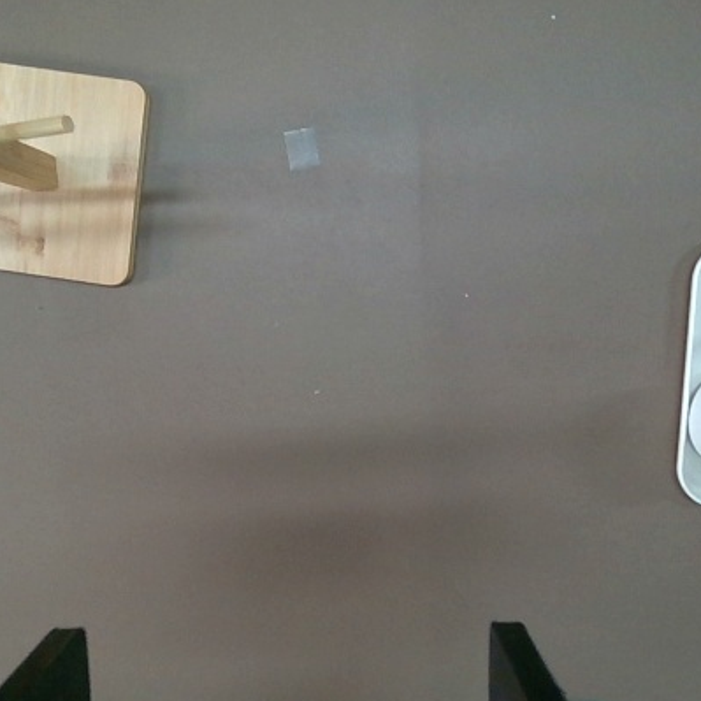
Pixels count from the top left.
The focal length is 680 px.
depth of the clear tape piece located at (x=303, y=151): 541 mm
